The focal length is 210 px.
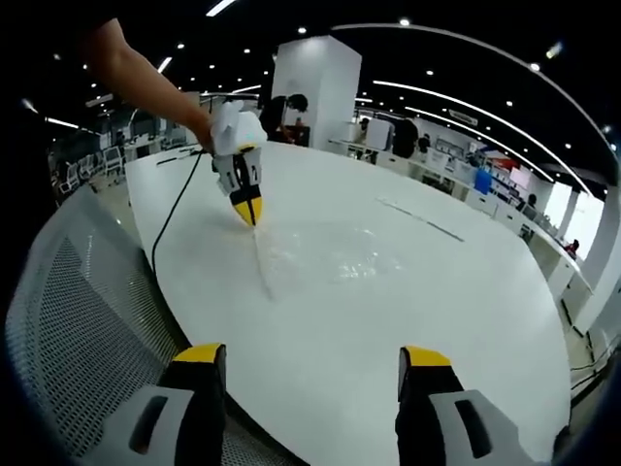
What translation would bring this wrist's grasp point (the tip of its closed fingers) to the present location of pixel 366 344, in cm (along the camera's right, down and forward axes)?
(4.9, 4.9, 7.3)

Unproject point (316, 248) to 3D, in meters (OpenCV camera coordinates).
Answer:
(0.010, 0.000, 0.341)

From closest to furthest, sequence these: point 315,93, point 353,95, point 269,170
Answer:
point 269,170 → point 315,93 → point 353,95

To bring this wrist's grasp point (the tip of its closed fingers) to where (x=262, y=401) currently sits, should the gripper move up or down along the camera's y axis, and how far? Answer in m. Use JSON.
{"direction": "down", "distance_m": 0.077}

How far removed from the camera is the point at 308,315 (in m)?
0.227

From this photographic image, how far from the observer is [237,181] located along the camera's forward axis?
304mm

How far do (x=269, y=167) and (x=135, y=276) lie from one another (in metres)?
0.659

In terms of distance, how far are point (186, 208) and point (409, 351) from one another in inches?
19.23

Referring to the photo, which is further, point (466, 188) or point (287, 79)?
point (287, 79)

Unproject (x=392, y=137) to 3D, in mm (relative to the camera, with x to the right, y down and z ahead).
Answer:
(1034, -1408, 2179)

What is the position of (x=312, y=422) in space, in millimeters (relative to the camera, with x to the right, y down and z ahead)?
(2, 148, 127)

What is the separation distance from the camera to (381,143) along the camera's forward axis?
216.0 cm

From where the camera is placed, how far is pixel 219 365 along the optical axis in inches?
3.22

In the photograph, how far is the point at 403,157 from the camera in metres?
2.057

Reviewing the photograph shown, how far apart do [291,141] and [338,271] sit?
2.674 meters

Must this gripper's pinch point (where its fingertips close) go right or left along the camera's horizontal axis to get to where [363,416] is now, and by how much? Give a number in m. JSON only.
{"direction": "right", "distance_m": 0.035}

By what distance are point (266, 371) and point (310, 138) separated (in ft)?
9.315

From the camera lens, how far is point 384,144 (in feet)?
7.039

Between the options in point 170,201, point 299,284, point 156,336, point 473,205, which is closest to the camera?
point 156,336

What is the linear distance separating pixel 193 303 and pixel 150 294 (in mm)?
76

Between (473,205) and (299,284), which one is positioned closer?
(299,284)

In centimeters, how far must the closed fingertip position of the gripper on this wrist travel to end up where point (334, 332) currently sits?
9.2

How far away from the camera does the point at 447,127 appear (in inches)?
166.38

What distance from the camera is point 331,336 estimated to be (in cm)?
20.6

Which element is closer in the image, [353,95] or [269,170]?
[269,170]

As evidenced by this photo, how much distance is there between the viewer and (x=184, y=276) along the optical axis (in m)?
0.243

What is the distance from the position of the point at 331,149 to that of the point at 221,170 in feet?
9.065
